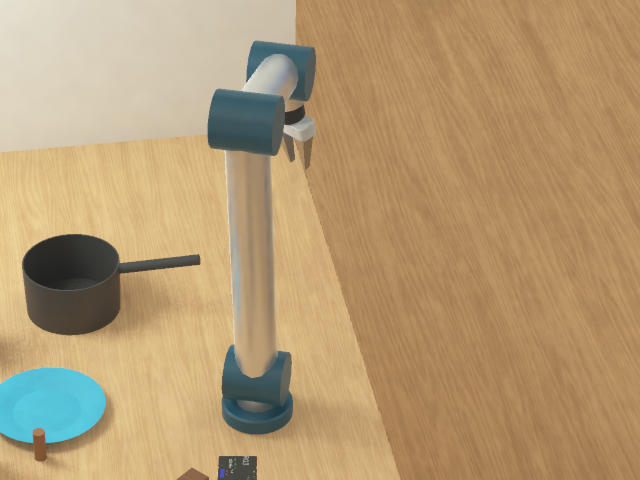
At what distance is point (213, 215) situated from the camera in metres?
4.837

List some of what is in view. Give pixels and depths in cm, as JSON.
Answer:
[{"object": "plate", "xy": [49, 404], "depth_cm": 429.6}]

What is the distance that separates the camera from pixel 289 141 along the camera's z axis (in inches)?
172.21

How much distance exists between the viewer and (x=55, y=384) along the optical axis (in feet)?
14.242

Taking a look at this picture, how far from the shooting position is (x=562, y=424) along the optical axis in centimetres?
530.3

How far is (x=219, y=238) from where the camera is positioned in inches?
187.65

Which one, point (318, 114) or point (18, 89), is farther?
point (318, 114)

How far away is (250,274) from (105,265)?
0.664 m

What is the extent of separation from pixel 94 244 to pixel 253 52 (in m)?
0.631

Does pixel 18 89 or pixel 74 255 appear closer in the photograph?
pixel 74 255

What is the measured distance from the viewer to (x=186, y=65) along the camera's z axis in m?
4.990

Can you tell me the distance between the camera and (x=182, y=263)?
4.467 meters

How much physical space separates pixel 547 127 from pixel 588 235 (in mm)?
548

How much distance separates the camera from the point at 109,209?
485.3 cm

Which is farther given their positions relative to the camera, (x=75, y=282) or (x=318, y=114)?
(x=318, y=114)

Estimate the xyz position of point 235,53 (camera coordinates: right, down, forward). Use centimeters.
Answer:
(-19.3, -42.5, 499.5)

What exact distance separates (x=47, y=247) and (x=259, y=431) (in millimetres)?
669

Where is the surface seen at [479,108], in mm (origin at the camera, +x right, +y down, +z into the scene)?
(471, -388, 6474)
